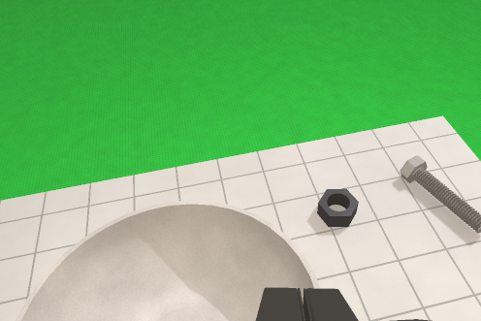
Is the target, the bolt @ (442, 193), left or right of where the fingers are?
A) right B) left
A
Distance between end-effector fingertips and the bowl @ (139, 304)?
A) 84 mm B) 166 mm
B
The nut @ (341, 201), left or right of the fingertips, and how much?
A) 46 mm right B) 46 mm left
A
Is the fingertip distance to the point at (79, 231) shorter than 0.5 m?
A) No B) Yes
B
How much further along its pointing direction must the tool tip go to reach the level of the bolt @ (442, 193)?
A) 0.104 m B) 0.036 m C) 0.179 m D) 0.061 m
C
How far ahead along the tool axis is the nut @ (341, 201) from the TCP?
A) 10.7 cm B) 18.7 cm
B
